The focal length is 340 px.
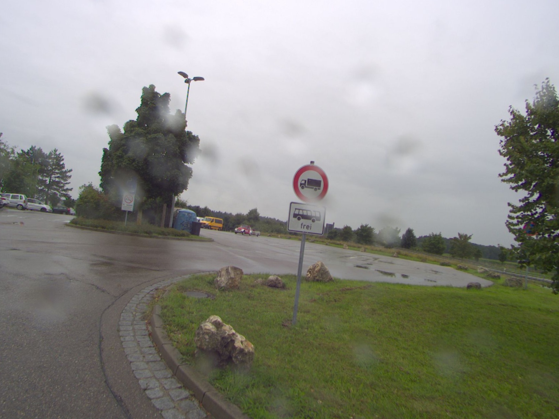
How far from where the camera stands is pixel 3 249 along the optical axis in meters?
8.14

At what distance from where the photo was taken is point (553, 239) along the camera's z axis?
6377mm

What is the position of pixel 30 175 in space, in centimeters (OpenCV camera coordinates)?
(-4273, -562, 5704)

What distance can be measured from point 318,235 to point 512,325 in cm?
534

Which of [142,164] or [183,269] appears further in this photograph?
[142,164]

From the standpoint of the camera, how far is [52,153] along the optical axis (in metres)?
68.0

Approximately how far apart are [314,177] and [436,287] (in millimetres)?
7903

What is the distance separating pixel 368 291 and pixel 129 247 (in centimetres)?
813

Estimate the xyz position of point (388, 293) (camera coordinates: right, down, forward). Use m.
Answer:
(2.61, 1.97, 8.45)

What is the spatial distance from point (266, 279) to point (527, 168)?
5.75 meters

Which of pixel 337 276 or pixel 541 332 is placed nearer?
pixel 541 332

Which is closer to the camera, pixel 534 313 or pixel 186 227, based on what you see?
pixel 534 313

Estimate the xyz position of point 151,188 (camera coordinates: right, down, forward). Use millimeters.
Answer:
(-6899, -1076, 18186)

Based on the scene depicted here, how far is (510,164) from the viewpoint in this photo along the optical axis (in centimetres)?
667

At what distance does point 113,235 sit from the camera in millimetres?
15770

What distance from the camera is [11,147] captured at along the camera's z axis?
5518 cm

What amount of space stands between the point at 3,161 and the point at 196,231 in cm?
5456

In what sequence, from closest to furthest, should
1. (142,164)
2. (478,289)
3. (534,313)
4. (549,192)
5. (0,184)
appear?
(549,192)
(534,313)
(478,289)
(142,164)
(0,184)

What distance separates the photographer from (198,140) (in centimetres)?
1928

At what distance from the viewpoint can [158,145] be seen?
17647mm

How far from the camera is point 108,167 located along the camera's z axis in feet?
87.1

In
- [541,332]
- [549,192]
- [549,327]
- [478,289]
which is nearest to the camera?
[549,192]

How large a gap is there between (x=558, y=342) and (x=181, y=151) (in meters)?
16.7
